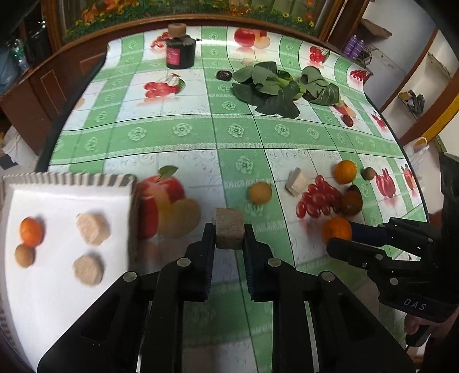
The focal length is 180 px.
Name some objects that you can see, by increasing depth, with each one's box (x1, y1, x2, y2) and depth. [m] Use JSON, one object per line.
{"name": "beige chunk", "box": [214, 208, 244, 250], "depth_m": 0.111}
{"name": "beige chunk", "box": [77, 213, 110, 246], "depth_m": 0.118}
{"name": "brown round fruit", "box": [248, 182, 272, 205], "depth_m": 0.167}
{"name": "brown round fruit", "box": [340, 191, 363, 216], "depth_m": 0.172}
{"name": "beige chunk", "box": [285, 168, 310, 197], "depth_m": 0.174}
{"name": "brown round fruit", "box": [362, 167, 377, 180], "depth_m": 0.218}
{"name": "black bottle", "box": [166, 23, 196, 69], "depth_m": 0.233}
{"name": "dark date fruit", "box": [216, 70, 232, 81], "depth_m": 0.260}
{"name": "dark date fruit", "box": [341, 114, 354, 127], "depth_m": 0.282}

